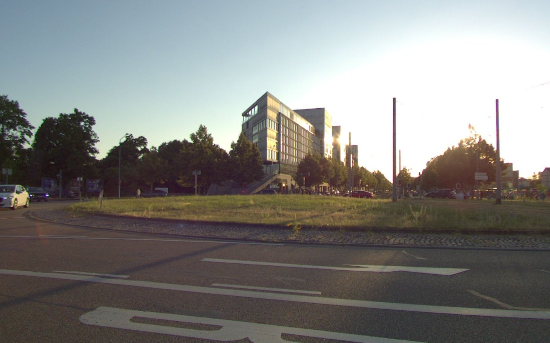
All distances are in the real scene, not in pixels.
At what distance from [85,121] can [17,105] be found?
17340 mm

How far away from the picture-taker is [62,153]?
61679mm

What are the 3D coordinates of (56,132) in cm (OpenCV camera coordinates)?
(-3866, -661, 6271)

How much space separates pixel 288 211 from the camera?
664 inches

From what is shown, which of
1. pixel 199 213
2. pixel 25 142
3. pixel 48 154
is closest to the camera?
pixel 199 213

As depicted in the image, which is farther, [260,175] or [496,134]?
[260,175]

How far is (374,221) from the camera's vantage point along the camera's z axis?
11.7 meters

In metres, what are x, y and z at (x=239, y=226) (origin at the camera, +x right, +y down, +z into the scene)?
(-1.14, 1.71, 11.50)

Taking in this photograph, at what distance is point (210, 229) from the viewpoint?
1069 cm

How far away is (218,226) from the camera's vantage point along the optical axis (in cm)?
1128

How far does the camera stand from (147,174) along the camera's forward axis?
61.7 metres

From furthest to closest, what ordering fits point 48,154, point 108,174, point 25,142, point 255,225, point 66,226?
1. point 25,142
2. point 108,174
3. point 48,154
4. point 66,226
5. point 255,225

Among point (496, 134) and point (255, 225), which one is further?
point (496, 134)

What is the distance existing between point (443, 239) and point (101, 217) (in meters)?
12.6

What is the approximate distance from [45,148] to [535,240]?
73.1 m

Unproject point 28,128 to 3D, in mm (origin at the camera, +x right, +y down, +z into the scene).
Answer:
(-53985, -9248, 77520)

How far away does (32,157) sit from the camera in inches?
2432

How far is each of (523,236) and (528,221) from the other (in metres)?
3.16

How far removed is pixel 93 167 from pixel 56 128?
10.2m

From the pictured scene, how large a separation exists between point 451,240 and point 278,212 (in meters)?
7.84

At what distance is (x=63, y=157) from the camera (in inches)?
2678

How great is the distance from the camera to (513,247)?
820 centimetres
